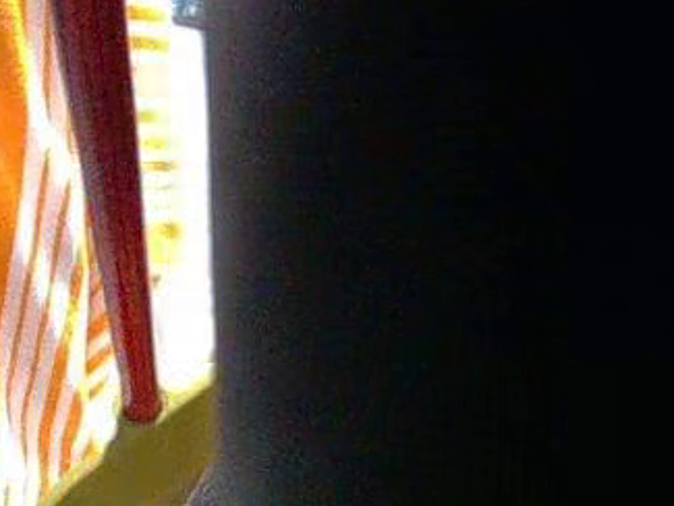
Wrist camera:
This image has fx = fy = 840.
How far do you reckon the spot at (15, 204) is from the spot at (455, 415)? Give it in centimeters. Number only.
83.5
Need the farther of the spot at (455, 415) and the spot at (52, 113) from the camera.
spot at (52, 113)
So how far away from us is the spot at (332, 465) in this picture? Give it in centimeters. Number only.
6.6
Which has the larger depth value, the spot at (334, 312) or the spot at (15, 204)?
spot at (15, 204)
For this image, is the spot at (467, 150) less than 10 centimeters away from the camera?
yes
The spot at (573, 256) — depth? Give it in centimeters. Number only.
5.6
How much is the distance from the spot at (332, 465) to the spot at (573, 256)? Give it in centimeters. Number only.
2.5
